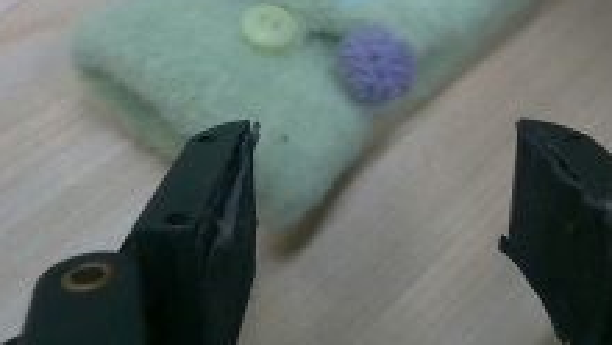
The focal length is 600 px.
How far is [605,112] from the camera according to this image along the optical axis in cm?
14.2

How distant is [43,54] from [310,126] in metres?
0.065

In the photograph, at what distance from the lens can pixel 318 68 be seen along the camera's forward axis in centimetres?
12.1

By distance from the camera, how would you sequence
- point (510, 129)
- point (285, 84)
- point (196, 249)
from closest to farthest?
1. point (196, 249)
2. point (285, 84)
3. point (510, 129)

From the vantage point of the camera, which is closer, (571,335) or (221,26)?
(571,335)

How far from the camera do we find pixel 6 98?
132mm

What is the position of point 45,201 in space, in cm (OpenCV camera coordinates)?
(-5.2, 0.6, 12.4)

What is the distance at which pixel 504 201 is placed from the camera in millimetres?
132

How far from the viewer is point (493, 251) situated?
12.8 cm

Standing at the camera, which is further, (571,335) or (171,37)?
(171,37)

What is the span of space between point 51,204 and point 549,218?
0.310 ft

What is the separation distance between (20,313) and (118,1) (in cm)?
6.4

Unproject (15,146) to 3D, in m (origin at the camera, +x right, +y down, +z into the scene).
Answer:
(-0.060, -0.006, 0.128)

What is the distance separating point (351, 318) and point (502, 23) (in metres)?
0.079

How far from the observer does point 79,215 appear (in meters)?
0.124

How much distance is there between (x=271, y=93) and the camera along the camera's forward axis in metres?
0.117

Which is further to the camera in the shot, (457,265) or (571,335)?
(457,265)

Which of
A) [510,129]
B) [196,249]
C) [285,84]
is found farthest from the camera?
[510,129]

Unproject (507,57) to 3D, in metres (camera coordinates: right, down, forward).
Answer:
(0.050, -0.029, 0.145)

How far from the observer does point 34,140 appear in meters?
0.129

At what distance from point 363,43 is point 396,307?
0.176 ft

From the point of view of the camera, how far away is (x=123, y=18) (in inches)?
4.81
